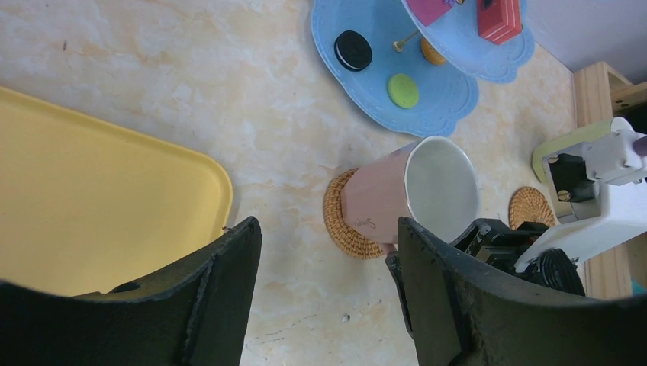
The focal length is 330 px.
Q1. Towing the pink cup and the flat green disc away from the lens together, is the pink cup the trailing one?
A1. yes

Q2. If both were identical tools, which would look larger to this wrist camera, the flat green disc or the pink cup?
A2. the pink cup

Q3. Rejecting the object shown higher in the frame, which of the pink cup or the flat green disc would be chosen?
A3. the pink cup

